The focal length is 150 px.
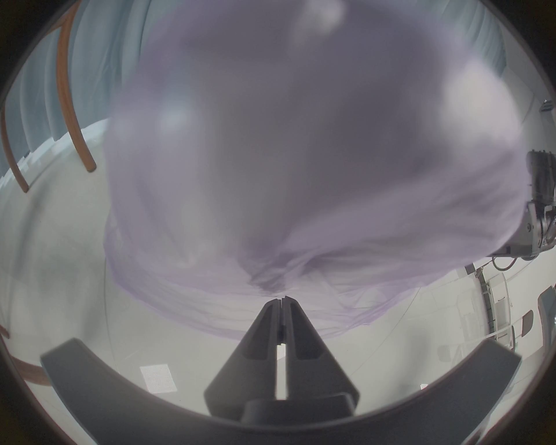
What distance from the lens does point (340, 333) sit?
213 millimetres

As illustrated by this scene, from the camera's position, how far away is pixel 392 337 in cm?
23.2

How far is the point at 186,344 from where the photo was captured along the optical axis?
0.464ft

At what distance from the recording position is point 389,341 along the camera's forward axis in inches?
8.85

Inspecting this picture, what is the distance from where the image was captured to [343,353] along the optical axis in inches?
7.60

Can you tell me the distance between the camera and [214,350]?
0.492 feet

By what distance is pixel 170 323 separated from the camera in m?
0.148

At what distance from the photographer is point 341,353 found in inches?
7.57
